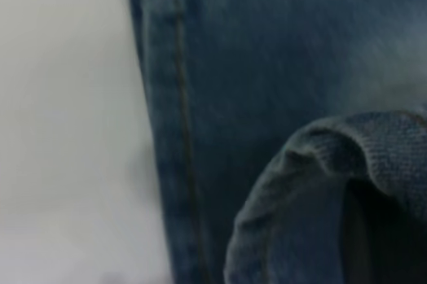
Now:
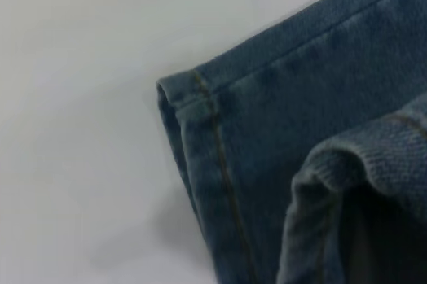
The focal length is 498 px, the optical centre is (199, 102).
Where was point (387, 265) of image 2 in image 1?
on the gripper
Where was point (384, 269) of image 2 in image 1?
on the gripper
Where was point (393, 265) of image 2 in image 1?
on the gripper
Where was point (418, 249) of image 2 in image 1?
on the gripper
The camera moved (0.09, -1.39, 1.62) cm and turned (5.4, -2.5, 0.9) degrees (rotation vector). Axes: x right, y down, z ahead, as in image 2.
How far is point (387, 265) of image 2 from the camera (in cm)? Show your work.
Same point in image 1: it moves with the camera, so can't triangulate
Depth by eye ≈ 8.9 cm
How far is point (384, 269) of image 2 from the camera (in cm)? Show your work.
Same point in image 1: it moves with the camera, so can't triangulate
Depth by eye ≈ 8.8 cm
